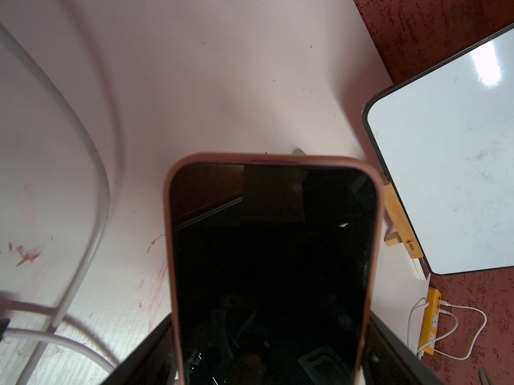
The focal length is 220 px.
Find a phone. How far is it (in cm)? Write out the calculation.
Location: (272, 229)
Endpoints: (169, 273), (373, 273)
Size in the image = 373 - 169 = 204 px
Physical size ≈ 7.4 cm
Depth = focal length × physical size / size in the image = 220 × 7.4 / 204 = 8.0 cm
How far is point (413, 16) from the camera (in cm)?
35.4
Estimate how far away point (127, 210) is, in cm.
16.0
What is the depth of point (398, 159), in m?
0.293
